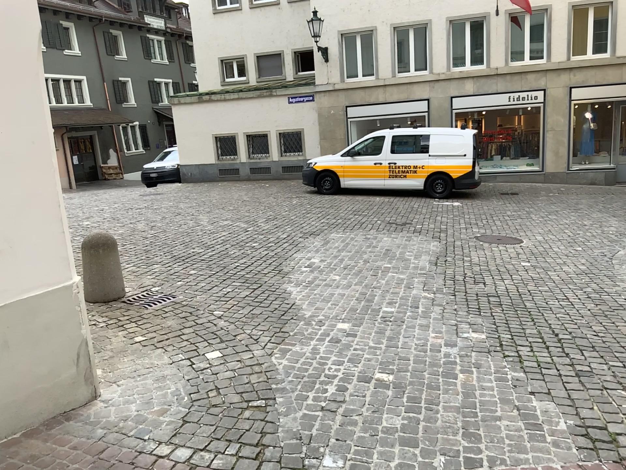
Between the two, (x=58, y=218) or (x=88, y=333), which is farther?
(x=88, y=333)

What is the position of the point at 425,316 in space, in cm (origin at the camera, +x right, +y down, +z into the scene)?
(107, 73, 473)

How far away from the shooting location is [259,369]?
3623 millimetres

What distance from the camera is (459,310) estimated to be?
4.87 m

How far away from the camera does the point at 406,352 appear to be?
12.8 ft

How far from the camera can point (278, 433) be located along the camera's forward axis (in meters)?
2.84

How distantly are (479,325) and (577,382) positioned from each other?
1.13 meters

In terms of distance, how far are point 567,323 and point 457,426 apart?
220cm

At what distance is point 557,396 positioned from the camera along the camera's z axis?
3213 mm

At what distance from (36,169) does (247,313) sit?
95.1 inches

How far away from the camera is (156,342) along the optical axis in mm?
4133

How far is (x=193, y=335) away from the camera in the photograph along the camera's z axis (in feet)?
14.0

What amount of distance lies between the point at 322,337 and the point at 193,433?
5.16 ft

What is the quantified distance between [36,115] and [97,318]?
2.40 metres

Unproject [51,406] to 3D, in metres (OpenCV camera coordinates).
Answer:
(-1.48, 0.99, 3.01)

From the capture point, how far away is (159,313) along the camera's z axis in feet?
15.8

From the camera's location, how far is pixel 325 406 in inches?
123

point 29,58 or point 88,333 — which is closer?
point 29,58

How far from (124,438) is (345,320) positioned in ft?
7.38

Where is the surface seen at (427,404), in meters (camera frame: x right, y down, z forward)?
(0.73, 1.02, 3.14)
